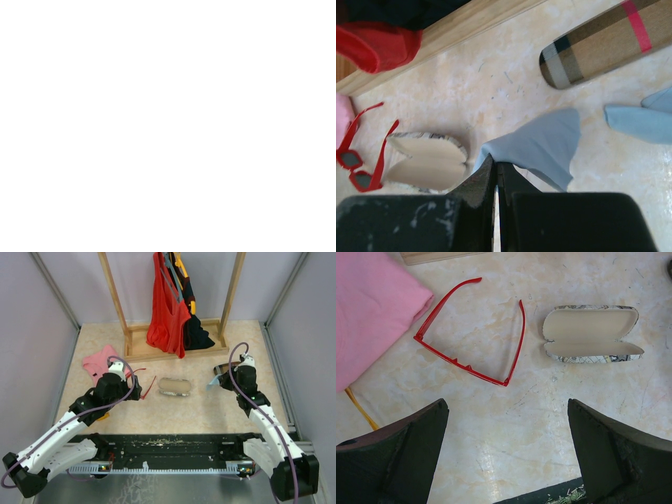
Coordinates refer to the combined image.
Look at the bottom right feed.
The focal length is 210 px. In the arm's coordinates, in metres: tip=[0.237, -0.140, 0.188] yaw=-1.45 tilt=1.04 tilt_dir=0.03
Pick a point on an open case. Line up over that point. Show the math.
Open case: pixel (592, 334)
Spot straight below the gripper: (493, 409)
Offset right in the image ~ 0.165 m
Offset up in the image ~ 0.125 m
Image right, in the arm's axes = (cos(yaw), sin(yaw)) = (cos(-1.45), sin(-1.45)) = (0.121, -0.993)
Image up, in the arm's axes = (-sin(yaw), cos(yaw)) = (0.993, 0.121)
Move = offset right * image right + offset up * image up = 0.165 * (0.121, -0.993) + 0.125 * (0.993, 0.121) = (0.144, -0.149) m
Target = tip + move = (0.237, -0.140) + (0.144, -0.149) = (0.381, -0.289) m
Distance to move = sqrt(0.144**2 + (-0.149)**2) = 0.207 m
Lined up already (within 0.02 m)? 0.207 >= 0.02, so no
